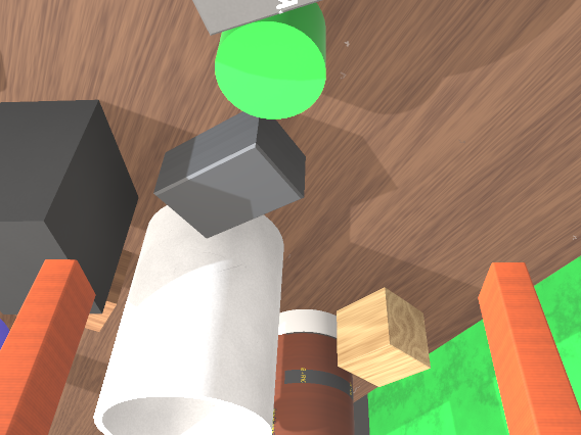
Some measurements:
Query: Estimate depth: the bottle located at <307, 424>.
(a) 139 millimetres
(b) 266 millimetres
(c) 969 millimetres
(d) 507 millimetres
Result: b
Query: Hey, which is nearer the camera, the block located at <232, 174> or the cap located at <274, 63>?
(a) the cap
(b) the block
Result: a
Query: How far is the mug located at <196, 342> beyond the point at <228, 27> as seen from the camera?
(a) 50 millimetres
(b) 30 millimetres
Result: a
